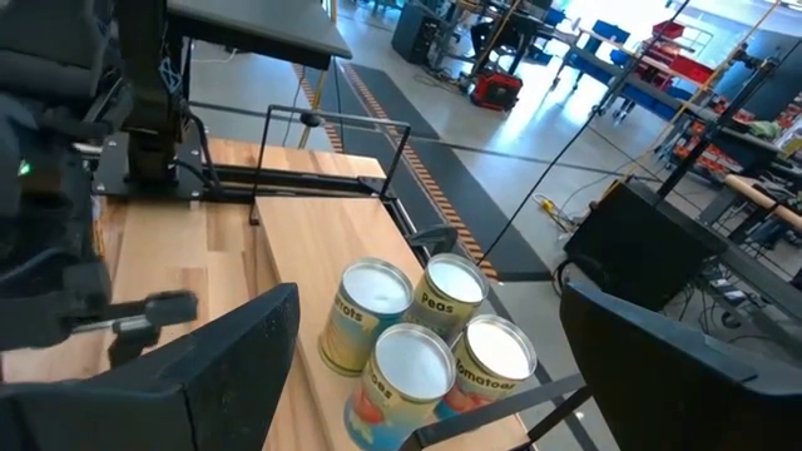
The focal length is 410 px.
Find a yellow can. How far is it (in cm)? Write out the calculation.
Position in the image: (453, 287)
Endpoints: (418, 281), (476, 310)
Span in pixels = sqrt((476 - 418)^2 + (310 - 281)^2) = 65 px
Real span: about 6.4 cm
Depth = focal length * real span / span in pixels = 410 * 6.4 / 65 = 40.4 cm
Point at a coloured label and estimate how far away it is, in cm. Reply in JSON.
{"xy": [382, 415], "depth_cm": 31.4}
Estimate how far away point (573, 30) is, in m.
4.725
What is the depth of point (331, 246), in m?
0.539
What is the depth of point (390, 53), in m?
4.813
